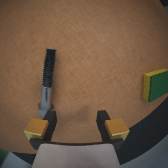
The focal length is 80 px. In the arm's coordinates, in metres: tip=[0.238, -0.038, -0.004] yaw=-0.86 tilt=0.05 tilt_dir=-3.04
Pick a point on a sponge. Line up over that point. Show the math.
Sponge: at (156, 84)
Going straight down, the gripper lands at: (77, 101)
Error right in the picture ≈ 0.170 m
Error up in the picture ≈ 0.046 m
Picture right, in the arm's axes = (cos(yaw), sin(yaw)) = (cos(-0.86), sin(-0.86)) = (0.652, -0.758)
Picture up, in the arm's axes = (-sin(yaw), cos(yaw)) = (0.758, 0.652)
Move = error right * picture right + error up * picture up = 0.170 * (0.652, -0.758) + 0.046 * (0.758, 0.652) = (0.146, -0.099) m
Goal = tip + move = (0.238, -0.038) + (0.146, -0.099) = (0.384, -0.137) m
Length of the move = sqrt(0.146^2 + (-0.099)^2) = 0.176 m
Lined up before moving (within 0.02 m)? 0.176 >= 0.02, so no
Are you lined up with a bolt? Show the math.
Bolt: at (47, 82)
Going straight down, the gripper lands at: (77, 101)
Error right in the picture ≈ -0.047 m
Error up in the picture ≈ 0.047 m
Picture right, in the arm's axes = (cos(yaw), sin(yaw)) = (cos(-0.86), sin(-0.86)) = (0.652, -0.758)
Picture up, in the arm's axes = (-sin(yaw), cos(yaw)) = (0.758, 0.652)
Move = error right * picture right + error up * picture up = -0.047 * (0.652, -0.758) + 0.047 * (0.758, 0.652) = (0.005, 0.066) m
Goal = tip + move = (0.238, -0.038) + (0.005, 0.066) = (0.243, 0.028) m
Length of the move = sqrt(0.005^2 + 0.066^2) = 0.066 m
Lined up (within 0.02 m)? 0.066 >= 0.02, so no
